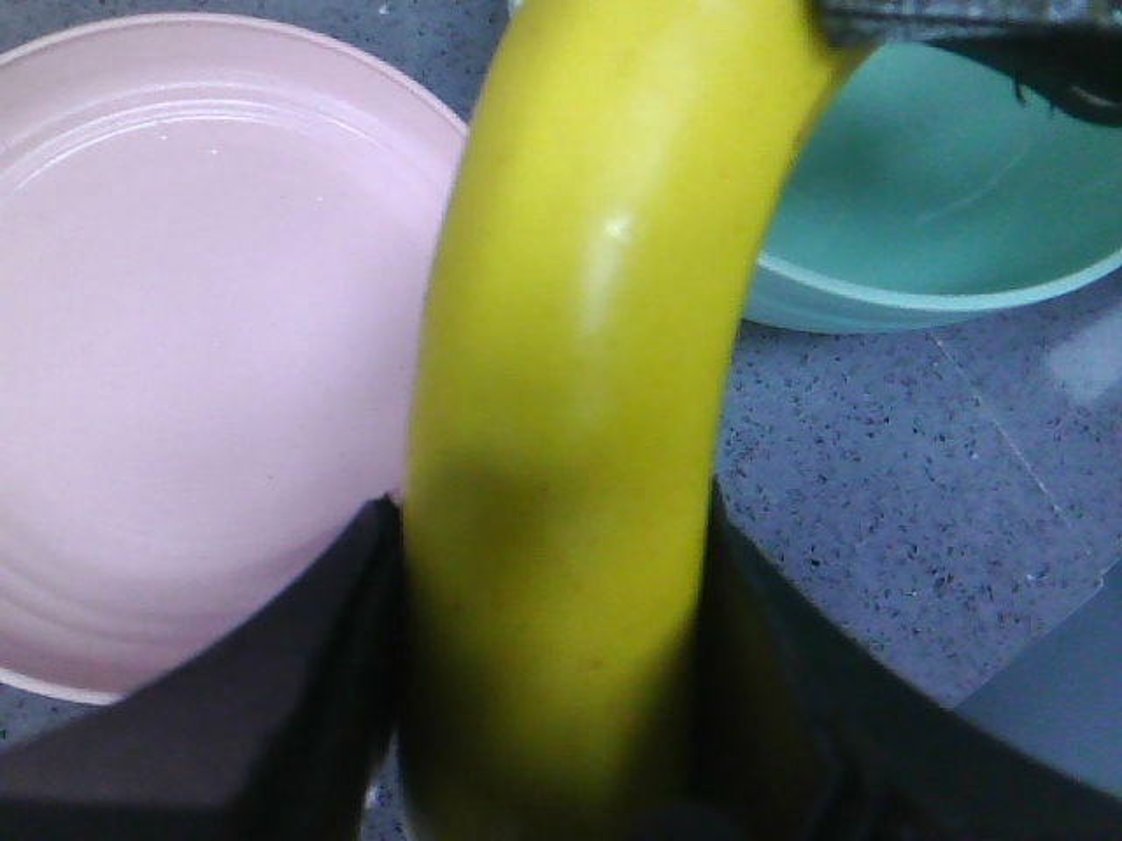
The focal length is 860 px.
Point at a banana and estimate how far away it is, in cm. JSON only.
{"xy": [640, 127], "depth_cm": 9.1}
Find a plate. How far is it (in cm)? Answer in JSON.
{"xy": [223, 183], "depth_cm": 26.9}
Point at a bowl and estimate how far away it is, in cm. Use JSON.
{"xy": [949, 200], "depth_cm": 27.8}
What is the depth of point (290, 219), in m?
0.270
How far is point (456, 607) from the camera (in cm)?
10.1
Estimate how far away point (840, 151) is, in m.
0.299
